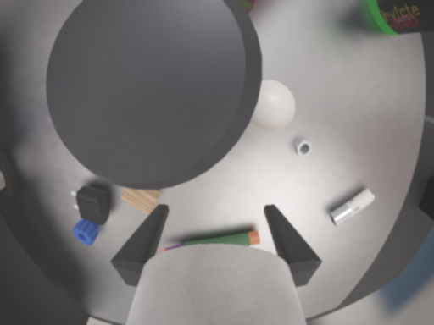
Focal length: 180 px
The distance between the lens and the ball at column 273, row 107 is 12 cm.
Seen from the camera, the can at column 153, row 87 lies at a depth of 3 cm.
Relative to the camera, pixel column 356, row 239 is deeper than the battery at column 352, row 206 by 5 cm.
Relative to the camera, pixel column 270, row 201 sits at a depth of 20 cm.
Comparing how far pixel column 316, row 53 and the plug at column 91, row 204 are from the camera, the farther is the plug at column 91, row 204.
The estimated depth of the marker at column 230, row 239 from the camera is 20 cm.
